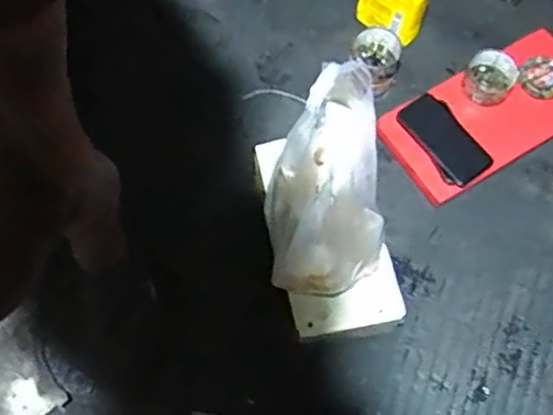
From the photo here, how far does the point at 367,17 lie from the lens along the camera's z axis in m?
1.17

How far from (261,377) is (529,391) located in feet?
1.26

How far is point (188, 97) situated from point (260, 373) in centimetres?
49.3

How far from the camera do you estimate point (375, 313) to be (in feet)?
2.90

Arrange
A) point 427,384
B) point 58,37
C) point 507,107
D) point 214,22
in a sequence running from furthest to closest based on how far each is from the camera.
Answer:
1. point 214,22
2. point 507,107
3. point 427,384
4. point 58,37

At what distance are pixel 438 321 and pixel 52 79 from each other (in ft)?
2.19

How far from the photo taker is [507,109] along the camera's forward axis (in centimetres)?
107.4

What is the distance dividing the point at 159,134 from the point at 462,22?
1.958ft

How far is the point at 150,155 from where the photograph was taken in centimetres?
123.0

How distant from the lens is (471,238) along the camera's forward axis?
1.02 metres

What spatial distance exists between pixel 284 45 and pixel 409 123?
29.0 cm

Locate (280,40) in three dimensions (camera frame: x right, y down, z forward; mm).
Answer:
(9, -302, 1229)

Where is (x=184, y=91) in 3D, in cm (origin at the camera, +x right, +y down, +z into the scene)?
(-15.7, -19.7, 116.0)

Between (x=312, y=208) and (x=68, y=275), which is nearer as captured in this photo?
(x=312, y=208)

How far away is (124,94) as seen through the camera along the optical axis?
1201 millimetres

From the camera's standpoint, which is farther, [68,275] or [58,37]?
[68,275]

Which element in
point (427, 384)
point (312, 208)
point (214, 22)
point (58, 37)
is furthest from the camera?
point (214, 22)

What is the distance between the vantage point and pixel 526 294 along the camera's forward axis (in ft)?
3.23

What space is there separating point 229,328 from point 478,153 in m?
0.47

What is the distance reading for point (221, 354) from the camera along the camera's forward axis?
0.95m

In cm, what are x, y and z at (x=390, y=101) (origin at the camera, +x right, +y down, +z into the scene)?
(18.6, -17.2, 109.4)

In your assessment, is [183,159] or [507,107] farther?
[183,159]

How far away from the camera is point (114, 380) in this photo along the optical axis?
962 millimetres
